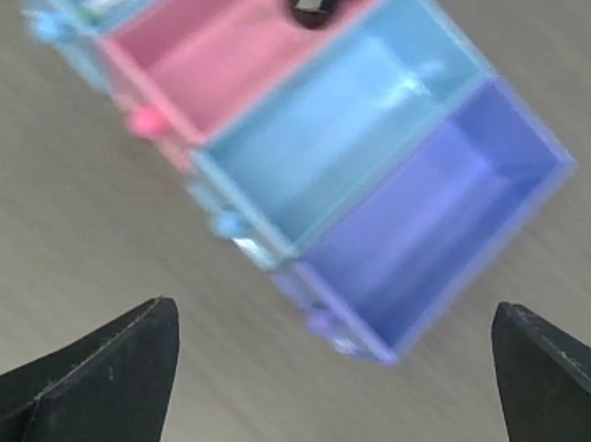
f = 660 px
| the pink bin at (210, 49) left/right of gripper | left |
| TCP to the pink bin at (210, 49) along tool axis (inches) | 10.9 |
